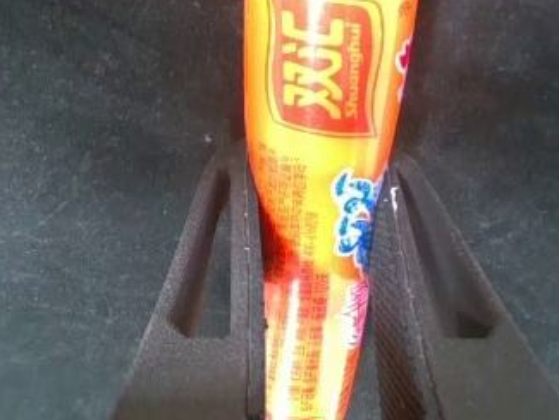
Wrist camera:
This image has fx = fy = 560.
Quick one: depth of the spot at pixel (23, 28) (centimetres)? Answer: Roughly 9.0 cm.
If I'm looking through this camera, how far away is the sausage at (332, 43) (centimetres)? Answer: I'd say 8.1 cm.
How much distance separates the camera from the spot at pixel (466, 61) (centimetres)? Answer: The spot at pixel (466, 61) sits about 9.9 cm away.
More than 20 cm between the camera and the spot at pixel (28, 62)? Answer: no
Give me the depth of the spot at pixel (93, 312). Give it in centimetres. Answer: It's roughly 12.5 cm from the lens.
